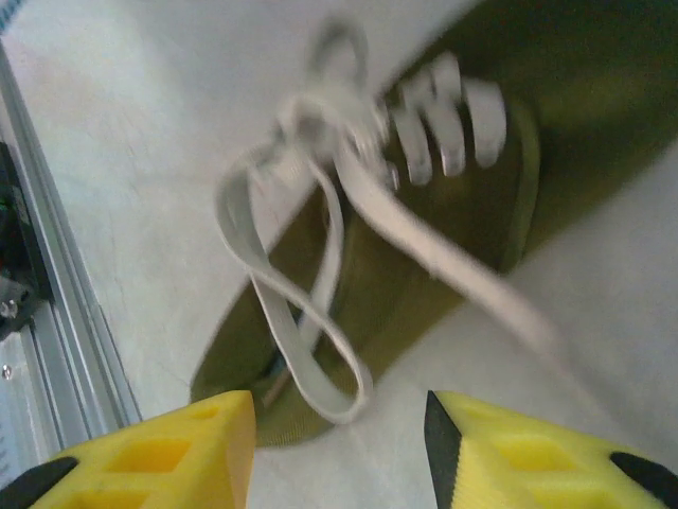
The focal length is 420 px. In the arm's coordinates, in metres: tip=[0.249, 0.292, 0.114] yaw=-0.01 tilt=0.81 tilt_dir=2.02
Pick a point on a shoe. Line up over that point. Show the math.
Shoe: pixel (446, 177)
Spot straight below the gripper: (436, 386)
Gap right in the image ≈ 0.019 m
Gap up in the image ≈ 0.072 m
Image right, in the arm's axes = (cos(yaw), sin(yaw)) = (cos(-0.01), sin(-0.01)) = (1.000, -0.010)
Image up, in the arm's axes = (-sin(yaw), cos(yaw)) = (0.010, 1.000)
Move = gap right · image right + gap up · image up = 0.019 · (1.000, -0.010) + 0.072 · (0.010, 1.000) = (0.020, 0.072) m
New position = tip + move = (0.249, 0.292) + (0.020, 0.072) = (0.269, 0.364) m
Length of the move = √(0.020² + 0.072²) = 0.075 m
Lined up before moving (within 0.02 m)? 0.075 ≥ 0.02, so no
